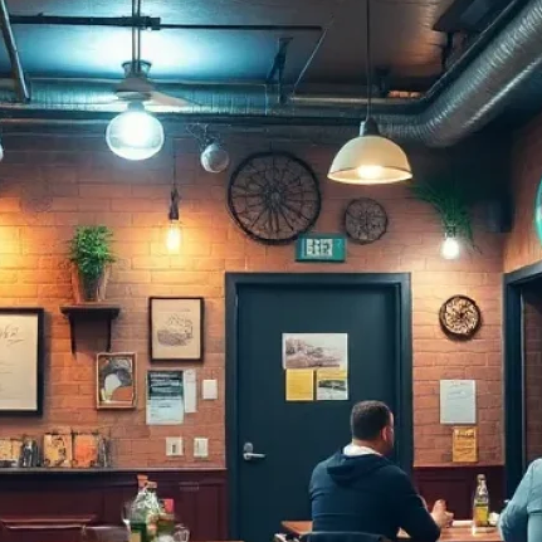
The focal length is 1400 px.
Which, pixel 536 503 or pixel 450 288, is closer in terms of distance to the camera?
pixel 536 503

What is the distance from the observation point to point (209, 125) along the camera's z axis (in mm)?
8302

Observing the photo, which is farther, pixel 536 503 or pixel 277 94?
pixel 277 94

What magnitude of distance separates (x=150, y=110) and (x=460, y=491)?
299 centimetres

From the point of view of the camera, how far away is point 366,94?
8.16m

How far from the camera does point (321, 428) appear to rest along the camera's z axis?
8575 millimetres

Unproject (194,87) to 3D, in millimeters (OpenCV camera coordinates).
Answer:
(-437, -1043, 8133)

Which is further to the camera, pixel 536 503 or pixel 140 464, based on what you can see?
pixel 140 464

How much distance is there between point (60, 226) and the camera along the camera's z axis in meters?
8.44

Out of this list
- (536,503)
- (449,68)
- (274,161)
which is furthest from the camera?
(274,161)

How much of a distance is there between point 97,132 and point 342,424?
2299mm

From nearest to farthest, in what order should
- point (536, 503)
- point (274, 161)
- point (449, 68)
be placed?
point (536, 503), point (449, 68), point (274, 161)

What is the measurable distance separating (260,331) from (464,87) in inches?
89.4

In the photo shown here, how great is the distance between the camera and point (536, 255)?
322 inches

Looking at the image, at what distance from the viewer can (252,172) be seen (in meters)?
8.60

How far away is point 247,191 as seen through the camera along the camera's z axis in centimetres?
859

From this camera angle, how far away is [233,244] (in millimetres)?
8549

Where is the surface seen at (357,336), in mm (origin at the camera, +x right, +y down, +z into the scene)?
(539, 407, 8670)

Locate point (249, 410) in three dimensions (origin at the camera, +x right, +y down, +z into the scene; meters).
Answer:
(-0.13, 0.85, 8.52)

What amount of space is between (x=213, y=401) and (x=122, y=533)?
261 centimetres

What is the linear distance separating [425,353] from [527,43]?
2.94 m

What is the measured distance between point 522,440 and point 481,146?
1863 millimetres

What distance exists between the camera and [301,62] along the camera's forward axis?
7.86 metres
